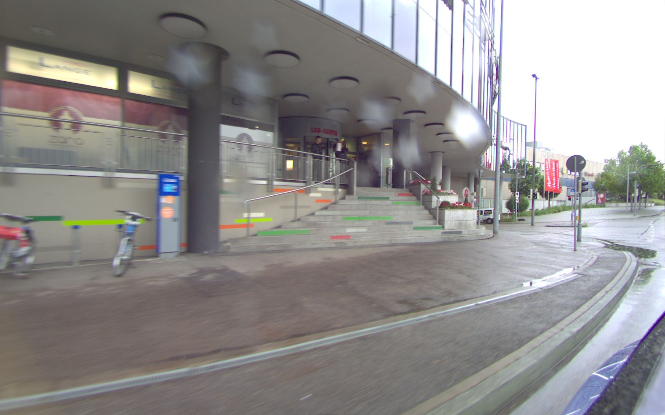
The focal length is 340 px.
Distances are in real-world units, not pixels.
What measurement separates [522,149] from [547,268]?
4584 centimetres

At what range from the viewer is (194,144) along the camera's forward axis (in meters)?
8.36

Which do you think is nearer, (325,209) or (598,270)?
(598,270)

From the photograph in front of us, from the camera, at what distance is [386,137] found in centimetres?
2032

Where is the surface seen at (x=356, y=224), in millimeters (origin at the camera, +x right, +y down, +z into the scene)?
(938, 674, 11407)

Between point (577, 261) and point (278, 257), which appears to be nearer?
point (278, 257)

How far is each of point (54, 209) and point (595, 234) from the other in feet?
74.5

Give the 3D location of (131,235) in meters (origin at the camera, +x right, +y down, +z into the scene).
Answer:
(-3.73, 0.59, 6.52)

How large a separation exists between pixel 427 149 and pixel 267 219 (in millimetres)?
17891

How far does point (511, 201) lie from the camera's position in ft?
162

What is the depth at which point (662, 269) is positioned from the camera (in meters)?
8.59

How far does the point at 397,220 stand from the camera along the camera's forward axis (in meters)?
12.1

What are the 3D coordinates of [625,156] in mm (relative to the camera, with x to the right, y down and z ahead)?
(43145, -6557, 49897)

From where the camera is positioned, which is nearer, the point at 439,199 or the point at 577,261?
the point at 577,261

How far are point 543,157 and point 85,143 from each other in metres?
74.9

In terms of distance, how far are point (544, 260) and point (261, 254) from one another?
23.5 feet

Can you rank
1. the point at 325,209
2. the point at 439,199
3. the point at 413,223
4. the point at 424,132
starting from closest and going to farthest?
the point at 325,209 < the point at 413,223 < the point at 439,199 < the point at 424,132

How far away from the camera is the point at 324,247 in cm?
974

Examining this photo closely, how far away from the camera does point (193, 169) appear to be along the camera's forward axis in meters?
8.37

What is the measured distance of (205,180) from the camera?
27.6ft

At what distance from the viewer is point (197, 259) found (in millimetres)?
7736

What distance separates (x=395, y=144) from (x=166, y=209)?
10.9m

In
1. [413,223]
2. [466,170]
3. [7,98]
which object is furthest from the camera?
[466,170]
